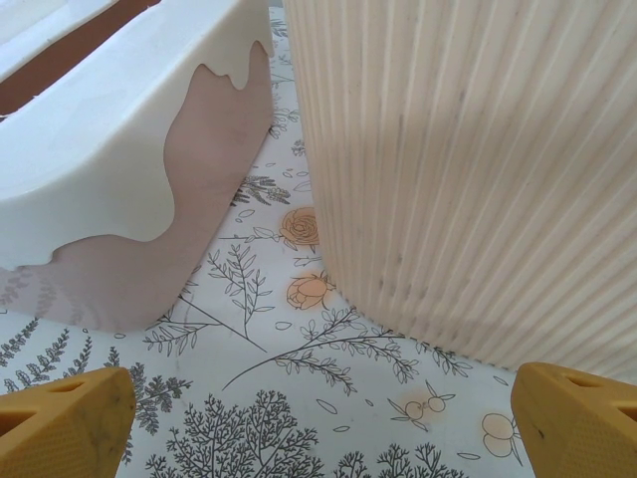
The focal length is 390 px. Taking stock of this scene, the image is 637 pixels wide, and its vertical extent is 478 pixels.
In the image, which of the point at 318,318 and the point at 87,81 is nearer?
the point at 87,81

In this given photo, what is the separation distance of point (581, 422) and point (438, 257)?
0.05 meters

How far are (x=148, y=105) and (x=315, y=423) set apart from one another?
4.99 inches

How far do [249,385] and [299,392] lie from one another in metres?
0.02

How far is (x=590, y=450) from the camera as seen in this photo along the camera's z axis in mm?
68

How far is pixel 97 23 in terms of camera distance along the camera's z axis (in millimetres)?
181

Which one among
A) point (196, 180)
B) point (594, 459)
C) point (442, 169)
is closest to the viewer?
point (594, 459)

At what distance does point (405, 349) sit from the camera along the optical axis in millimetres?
163

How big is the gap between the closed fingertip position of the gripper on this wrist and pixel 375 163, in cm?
5.6

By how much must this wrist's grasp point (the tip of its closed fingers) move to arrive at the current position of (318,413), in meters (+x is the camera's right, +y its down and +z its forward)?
(0.000, 0.031, 0.055)

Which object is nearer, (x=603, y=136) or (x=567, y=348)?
(x=603, y=136)

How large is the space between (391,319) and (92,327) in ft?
0.42

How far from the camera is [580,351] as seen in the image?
0.396 feet

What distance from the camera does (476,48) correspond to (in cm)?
6.7

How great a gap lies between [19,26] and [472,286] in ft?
0.71

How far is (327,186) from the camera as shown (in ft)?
0.41

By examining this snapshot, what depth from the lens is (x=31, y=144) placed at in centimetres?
11.8

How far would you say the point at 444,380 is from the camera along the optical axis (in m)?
0.15

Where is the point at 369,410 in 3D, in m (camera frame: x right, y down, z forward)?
(0.021, 0.065, 0.149)

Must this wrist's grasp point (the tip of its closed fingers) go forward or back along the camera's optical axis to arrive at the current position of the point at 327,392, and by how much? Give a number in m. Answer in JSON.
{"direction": "forward", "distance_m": 0.060}

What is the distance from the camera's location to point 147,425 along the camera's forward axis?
0.15 meters

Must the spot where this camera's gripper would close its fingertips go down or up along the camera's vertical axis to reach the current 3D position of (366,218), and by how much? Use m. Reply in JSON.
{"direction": "up", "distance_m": 0.041}

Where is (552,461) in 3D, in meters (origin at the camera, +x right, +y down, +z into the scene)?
(0.049, 0.045, 0.079)

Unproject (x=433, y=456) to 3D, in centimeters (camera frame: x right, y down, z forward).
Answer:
(4.2, 7.7, 13.8)

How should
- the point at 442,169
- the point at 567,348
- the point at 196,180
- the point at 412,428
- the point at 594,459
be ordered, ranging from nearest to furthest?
1. the point at 594,459
2. the point at 442,169
3. the point at 567,348
4. the point at 412,428
5. the point at 196,180

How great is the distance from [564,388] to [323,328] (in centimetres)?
10.5

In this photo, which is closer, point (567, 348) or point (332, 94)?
point (332, 94)
